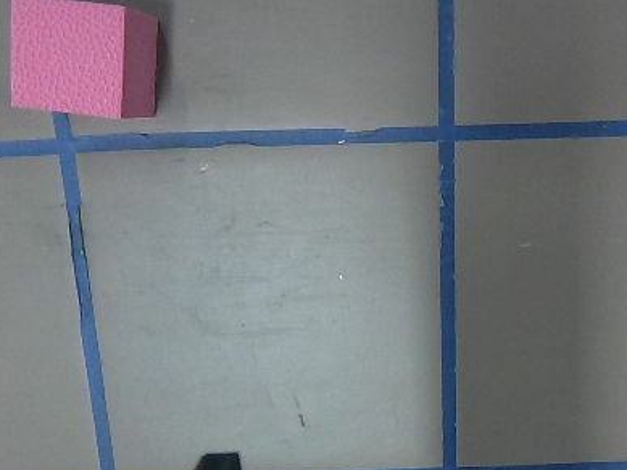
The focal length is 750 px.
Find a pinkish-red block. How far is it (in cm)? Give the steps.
Location: (83, 53)
Edges: (10, 50), (157, 66)
Size in pixels = sqrt((157 - 10)^2 + (66 - 50)^2) = 148 px
Actual size: about 8.0 cm
Depth = focal length * actual size / size in pixels = 750 * 8.0 / 148 = 40.5 cm
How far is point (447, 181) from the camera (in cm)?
48.8
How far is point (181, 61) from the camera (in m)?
0.466
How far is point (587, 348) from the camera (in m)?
0.519
